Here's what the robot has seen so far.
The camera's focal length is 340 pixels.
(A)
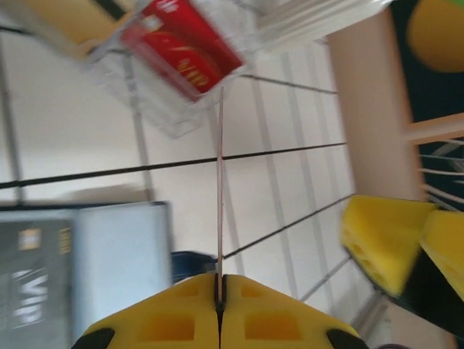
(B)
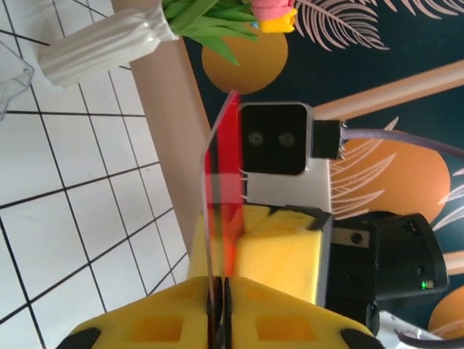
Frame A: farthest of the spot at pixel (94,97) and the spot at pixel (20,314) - The spot at pixel (94,97)
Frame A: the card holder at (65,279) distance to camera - 20.1 cm
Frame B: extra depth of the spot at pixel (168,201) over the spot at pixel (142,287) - 17.0 cm
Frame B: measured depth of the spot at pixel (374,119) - 66.1 cm
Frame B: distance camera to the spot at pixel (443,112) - 63.7 cm
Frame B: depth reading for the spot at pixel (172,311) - 7.1 cm
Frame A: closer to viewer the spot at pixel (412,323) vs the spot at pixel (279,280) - The spot at pixel (279,280)
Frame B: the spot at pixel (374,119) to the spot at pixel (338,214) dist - 19.8 cm
